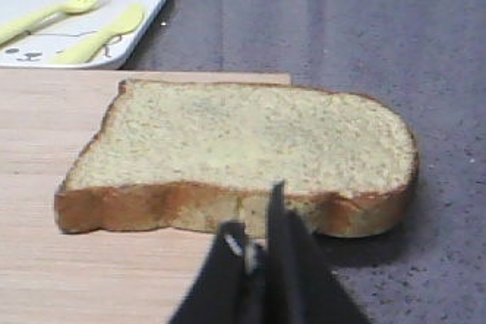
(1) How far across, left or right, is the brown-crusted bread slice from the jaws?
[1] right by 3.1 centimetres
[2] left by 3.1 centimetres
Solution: 2
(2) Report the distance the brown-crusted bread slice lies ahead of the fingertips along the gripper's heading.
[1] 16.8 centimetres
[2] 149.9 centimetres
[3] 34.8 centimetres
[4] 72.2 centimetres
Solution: 1
